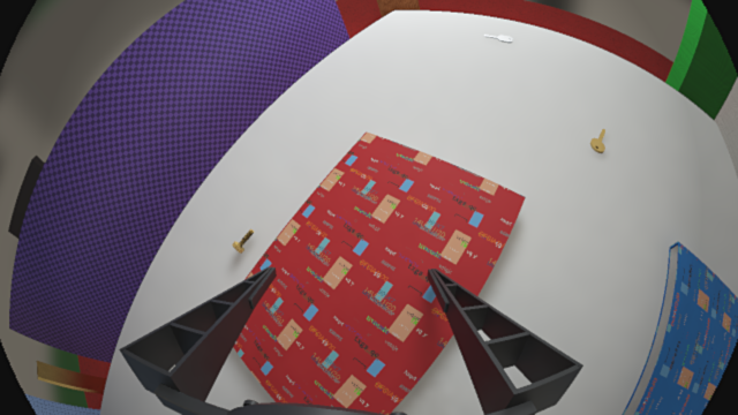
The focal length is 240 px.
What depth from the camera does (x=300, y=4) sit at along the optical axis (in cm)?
47.7

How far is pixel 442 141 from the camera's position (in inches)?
9.18

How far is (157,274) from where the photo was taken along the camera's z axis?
264 millimetres

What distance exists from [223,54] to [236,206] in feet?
1.32

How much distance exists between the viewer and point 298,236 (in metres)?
0.21

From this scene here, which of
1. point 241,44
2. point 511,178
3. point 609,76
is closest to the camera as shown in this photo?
point 511,178

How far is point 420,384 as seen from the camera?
0.14m

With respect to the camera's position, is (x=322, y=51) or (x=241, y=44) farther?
(x=322, y=51)

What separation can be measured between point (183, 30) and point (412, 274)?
0.60m

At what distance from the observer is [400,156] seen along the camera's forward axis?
220 mm

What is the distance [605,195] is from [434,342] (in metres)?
0.21

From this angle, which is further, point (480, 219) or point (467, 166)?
point (467, 166)

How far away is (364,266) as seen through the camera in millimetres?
178

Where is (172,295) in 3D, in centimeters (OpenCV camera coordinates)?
(-26.3, 11.8, 23.6)

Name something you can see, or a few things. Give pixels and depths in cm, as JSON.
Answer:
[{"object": "key", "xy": [597, 143], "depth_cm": 17.4}, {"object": "book", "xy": [371, 276], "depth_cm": 17.3}, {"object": "bolt", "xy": [245, 240], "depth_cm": 23.1}]

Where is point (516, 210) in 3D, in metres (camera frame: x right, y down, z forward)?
(0.113, 0.002, 0.164)

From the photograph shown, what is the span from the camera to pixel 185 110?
1.292ft

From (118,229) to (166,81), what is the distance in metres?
0.34
